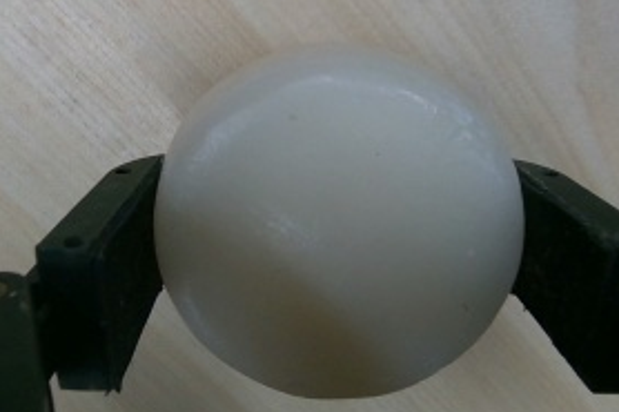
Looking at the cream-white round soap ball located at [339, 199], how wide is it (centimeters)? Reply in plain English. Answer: From the image, the width of the cream-white round soap ball located at [339, 199] is estimated at 6.2 centimeters.
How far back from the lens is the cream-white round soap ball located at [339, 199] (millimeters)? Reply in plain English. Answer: The camera sees the cream-white round soap ball located at [339, 199] at a depth of 76 millimeters.
